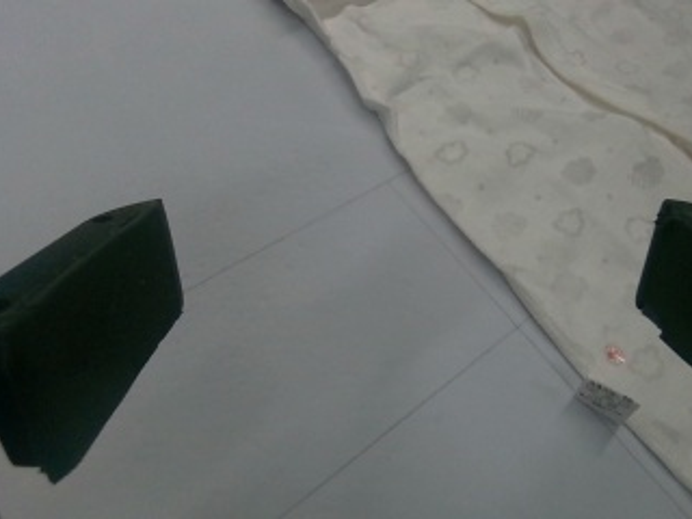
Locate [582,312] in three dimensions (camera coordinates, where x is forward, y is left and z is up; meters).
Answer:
(0.199, -0.104, -0.023)

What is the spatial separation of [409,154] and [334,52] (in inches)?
3.25

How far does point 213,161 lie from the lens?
0.23m

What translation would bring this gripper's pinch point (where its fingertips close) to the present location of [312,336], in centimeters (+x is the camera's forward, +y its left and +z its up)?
(8.3, 2.5, -3.6)

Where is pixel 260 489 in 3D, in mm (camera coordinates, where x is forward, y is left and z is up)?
(163, 29, -79)

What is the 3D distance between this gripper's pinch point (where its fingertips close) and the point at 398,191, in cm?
12.5

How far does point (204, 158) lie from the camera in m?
0.23

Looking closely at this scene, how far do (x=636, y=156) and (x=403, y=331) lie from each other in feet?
0.53

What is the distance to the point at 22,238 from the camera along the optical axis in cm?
20.5

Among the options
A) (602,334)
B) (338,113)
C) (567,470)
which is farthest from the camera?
(338,113)

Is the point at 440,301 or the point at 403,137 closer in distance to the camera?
the point at 440,301

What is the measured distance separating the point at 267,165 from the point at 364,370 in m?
0.11

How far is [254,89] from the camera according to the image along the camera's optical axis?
0.839ft

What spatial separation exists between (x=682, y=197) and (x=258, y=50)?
240mm

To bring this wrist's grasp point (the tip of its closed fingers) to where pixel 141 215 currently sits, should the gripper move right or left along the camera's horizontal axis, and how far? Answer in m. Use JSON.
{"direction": "left", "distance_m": 0.045}

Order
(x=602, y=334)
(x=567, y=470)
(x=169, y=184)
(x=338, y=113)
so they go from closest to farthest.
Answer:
(x=567, y=470), (x=602, y=334), (x=169, y=184), (x=338, y=113)

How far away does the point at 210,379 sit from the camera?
18.0 cm

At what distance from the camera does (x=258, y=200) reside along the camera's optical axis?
22.1 centimetres

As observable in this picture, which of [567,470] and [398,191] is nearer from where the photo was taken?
[567,470]

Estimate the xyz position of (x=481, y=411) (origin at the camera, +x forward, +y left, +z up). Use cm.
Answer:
(17.9, -5.3, -5.9)

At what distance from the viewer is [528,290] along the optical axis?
199mm

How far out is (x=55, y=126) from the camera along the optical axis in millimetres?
235

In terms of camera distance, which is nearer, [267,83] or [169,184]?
[169,184]

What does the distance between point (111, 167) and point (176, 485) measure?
0.14 metres

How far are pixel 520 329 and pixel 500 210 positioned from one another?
0.06 m

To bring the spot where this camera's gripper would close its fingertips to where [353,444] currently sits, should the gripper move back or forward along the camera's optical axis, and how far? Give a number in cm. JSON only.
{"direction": "forward", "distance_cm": 6.4}

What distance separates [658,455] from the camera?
0.17 metres
